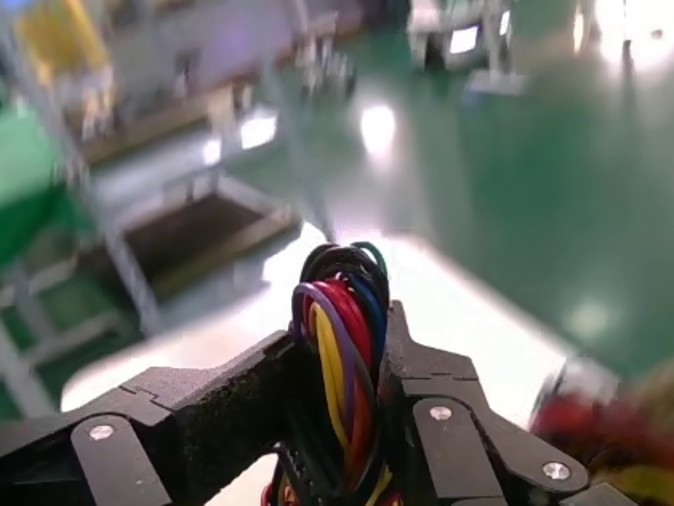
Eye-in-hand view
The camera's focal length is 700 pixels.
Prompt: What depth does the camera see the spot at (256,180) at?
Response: Roughly 11.6 ft.

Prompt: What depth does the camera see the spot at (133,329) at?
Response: Roughly 8.3 ft.

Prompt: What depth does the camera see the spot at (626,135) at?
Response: Roughly 9.3 ft.

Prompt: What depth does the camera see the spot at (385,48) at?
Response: Roughly 17.3 ft.

